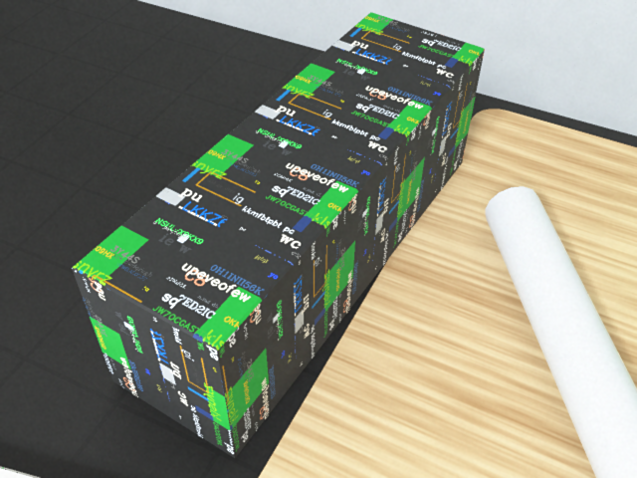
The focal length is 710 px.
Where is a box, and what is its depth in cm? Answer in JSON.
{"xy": [280, 228], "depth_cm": 23.9}
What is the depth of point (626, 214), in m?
0.342
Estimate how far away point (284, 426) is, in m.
0.264
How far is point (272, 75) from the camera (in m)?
0.421
